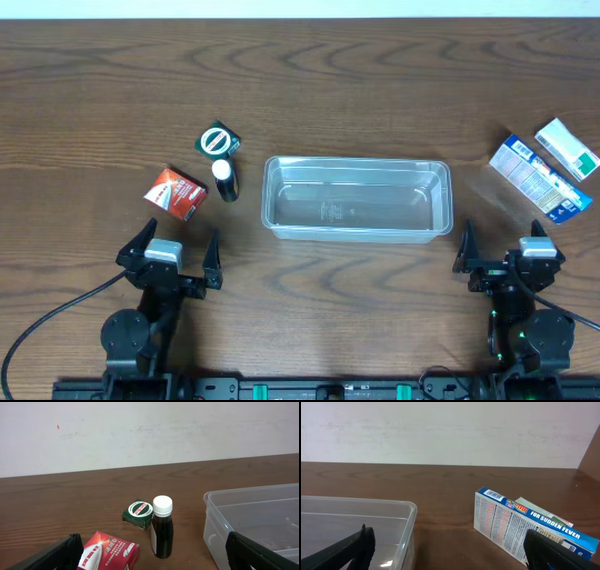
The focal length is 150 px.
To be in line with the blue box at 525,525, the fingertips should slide 11 centimetres right.
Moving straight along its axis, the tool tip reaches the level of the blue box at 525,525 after 11 centimetres.
